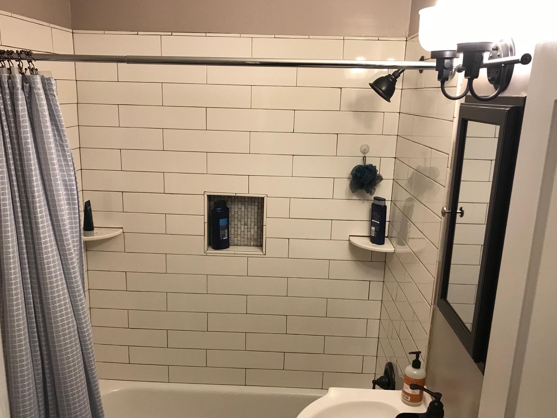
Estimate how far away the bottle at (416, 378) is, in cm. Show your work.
Edge pixels: (417, 351), (411, 405)
Real size: about 18.2 cm
Apparent size = sqrt((417 - 411)^2 + (405 - 351)^2) = 54 px
Focal length: about 520 px
Distance = focal length * real size / apparent size = 520 * 18.2 / 54 = 175.3 cm
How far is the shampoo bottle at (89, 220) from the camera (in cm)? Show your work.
Edge pixels: (88, 200), (88, 236)
Real size: about 17.0 cm
Apparent size = 236 - 200 = 36 px
Distance = focal length * real size / apparent size = 520 * 17.0 / 36 = 245.6 cm
